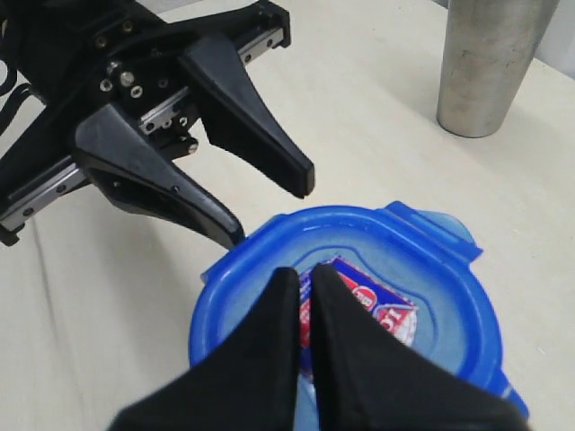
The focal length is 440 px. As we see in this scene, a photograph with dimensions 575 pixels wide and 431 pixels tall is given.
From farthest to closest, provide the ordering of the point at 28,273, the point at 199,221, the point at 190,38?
1. the point at 28,273
2. the point at 190,38
3. the point at 199,221

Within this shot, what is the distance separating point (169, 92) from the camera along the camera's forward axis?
0.20 m

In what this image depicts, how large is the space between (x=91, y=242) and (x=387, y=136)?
0.976 feet

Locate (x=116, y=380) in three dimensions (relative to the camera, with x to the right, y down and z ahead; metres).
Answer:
(-0.115, 0.123, 0.300)

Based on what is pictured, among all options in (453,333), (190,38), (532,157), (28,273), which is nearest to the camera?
(453,333)

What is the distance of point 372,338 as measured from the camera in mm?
79

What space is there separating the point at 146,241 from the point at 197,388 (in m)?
0.33

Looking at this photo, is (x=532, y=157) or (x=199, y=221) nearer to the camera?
(x=199, y=221)

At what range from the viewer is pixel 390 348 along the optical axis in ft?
0.24

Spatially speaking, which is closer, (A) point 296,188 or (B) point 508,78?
(A) point 296,188

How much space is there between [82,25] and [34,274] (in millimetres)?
246

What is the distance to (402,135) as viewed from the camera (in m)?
0.45

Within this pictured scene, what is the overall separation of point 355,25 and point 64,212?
0.44 metres

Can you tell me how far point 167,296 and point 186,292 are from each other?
0.01 m

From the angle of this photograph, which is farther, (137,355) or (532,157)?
(532,157)

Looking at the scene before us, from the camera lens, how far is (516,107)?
47.2 cm

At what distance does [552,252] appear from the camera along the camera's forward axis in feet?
1.15

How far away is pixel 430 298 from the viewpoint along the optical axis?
0.14m

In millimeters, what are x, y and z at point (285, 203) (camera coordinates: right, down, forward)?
(-1, 5, 399)

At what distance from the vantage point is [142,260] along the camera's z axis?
14.35 inches

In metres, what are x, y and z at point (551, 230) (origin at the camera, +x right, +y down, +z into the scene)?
(0.216, 0.026, 0.365)

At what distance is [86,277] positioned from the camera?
35.7cm

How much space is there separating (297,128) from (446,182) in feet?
0.52
